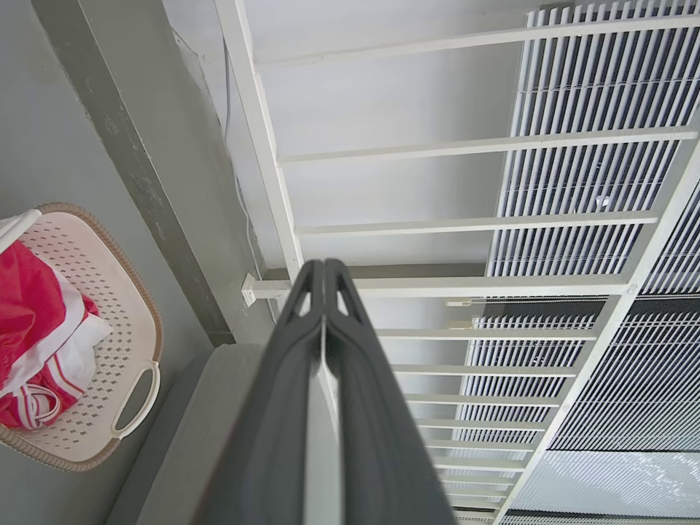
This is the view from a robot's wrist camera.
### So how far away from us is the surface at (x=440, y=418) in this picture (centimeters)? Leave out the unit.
140.9

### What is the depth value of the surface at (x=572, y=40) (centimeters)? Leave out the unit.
61.7

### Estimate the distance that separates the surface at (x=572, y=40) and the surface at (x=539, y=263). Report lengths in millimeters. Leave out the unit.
518

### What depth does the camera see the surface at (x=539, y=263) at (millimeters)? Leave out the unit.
956

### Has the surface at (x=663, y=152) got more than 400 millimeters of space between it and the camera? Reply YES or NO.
YES

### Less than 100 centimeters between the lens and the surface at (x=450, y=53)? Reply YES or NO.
YES

